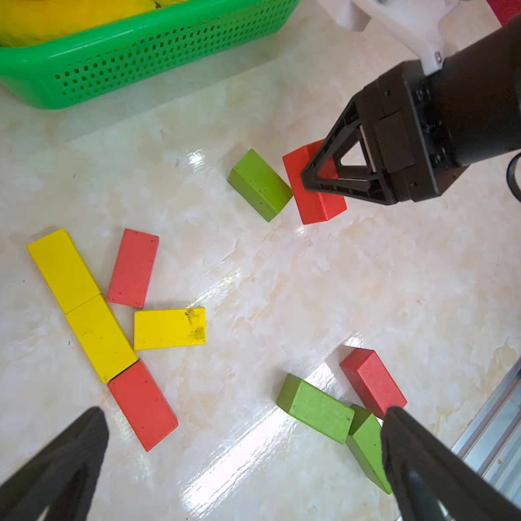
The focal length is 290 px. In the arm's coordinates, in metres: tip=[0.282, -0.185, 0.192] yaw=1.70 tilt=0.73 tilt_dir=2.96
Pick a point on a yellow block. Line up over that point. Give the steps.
Yellow block: at (169, 328)
Spot straight below the gripper: (195, 359)
Offset right in the image: about -0.023 m
Offset up in the image: about 0.025 m
Image right, in the arm's axes = (cos(yaw), sin(yaw)) = (cos(1.70), sin(1.70)) = (-0.129, 0.992)
Image up, in the arm's axes = (-sin(yaw), cos(yaw)) = (-0.992, -0.129)
Move = offset right * image right + offset up * image up = -0.023 * (-0.129, 0.992) + 0.025 * (-0.992, -0.129) = (-0.022, -0.026) m
New position = tip + move = (0.282, -0.185) + (-0.022, -0.026) = (0.260, -0.211) m
Distance to move = sqrt((-0.022)^2 + (-0.026)^2) = 0.034 m
Already lined up (within 0.02 m)? 0.034 >= 0.02, so no
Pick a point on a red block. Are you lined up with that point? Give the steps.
Red block: at (137, 395)
Spot straight below the gripper: (195, 359)
Offset right in the image: about -0.045 m
Offset up in the image: about -0.023 m
Image right, in the arm's axes = (cos(yaw), sin(yaw)) = (cos(1.70), sin(1.70)) = (-0.129, 0.992)
Image up, in the arm's axes = (-sin(yaw), cos(yaw)) = (-0.992, -0.129)
Move = offset right * image right + offset up * image up = -0.045 * (-0.129, 0.992) + (-0.023) * (-0.992, -0.129) = (0.029, -0.042) m
New position = tip + move = (0.282, -0.185) + (0.029, -0.042) = (0.311, -0.227) m
Distance to move = sqrt(0.029^2 + (-0.042)^2) = 0.051 m
Lined up (within 0.02 m)? 0.051 >= 0.02, so no
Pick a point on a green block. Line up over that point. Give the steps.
Green block: at (320, 411)
Spot straight below the gripper: (195, 359)
Offset right in the image: about 0.108 m
Offset up in the image: about -0.042 m
Image right, in the arm's axes = (cos(yaw), sin(yaw)) = (cos(1.70), sin(1.70)) = (-0.129, 0.992)
Image up, in the arm's axes = (-sin(yaw), cos(yaw)) = (-0.992, -0.129)
Move = offset right * image right + offset up * image up = 0.108 * (-0.129, 0.992) + (-0.042) * (-0.992, -0.129) = (0.028, 0.113) m
New position = tip + move = (0.282, -0.185) + (0.028, 0.113) = (0.310, -0.072) m
Distance to move = sqrt(0.028^2 + 0.113^2) = 0.116 m
Already lined up (within 0.02 m)? 0.116 >= 0.02, so no
